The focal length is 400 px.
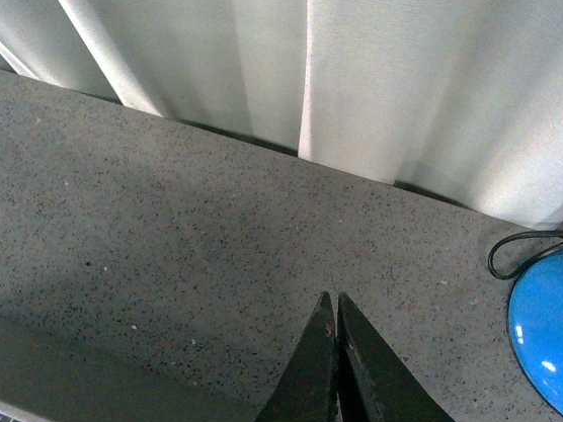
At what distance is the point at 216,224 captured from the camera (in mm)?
350

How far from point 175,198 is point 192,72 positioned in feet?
0.392

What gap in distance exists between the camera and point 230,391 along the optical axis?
288mm

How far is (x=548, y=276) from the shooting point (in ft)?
0.996

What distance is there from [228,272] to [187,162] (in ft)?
0.386

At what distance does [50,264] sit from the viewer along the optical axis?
33.8 cm

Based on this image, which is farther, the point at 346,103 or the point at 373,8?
the point at 346,103

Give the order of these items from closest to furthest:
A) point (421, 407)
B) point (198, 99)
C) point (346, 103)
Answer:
1. point (421, 407)
2. point (346, 103)
3. point (198, 99)

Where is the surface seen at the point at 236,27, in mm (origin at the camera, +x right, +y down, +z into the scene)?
(-36, -145, 320)

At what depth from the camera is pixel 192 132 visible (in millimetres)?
397

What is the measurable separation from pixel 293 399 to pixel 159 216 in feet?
1.023

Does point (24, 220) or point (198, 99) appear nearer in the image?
point (24, 220)

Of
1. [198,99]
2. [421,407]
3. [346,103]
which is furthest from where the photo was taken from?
[198,99]

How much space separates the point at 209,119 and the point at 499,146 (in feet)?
0.917

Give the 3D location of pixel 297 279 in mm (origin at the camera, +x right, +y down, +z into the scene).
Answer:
(13, 56, 325)

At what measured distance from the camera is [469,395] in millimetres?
281

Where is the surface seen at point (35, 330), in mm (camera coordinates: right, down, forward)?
(-187, 91, 309)

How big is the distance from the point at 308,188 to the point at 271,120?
79 mm

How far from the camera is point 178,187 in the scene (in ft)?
1.210

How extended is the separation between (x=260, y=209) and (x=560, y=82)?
23.3cm

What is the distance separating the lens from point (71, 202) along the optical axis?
1.199 feet

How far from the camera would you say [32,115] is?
41.4cm

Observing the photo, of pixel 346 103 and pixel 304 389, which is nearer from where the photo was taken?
pixel 304 389
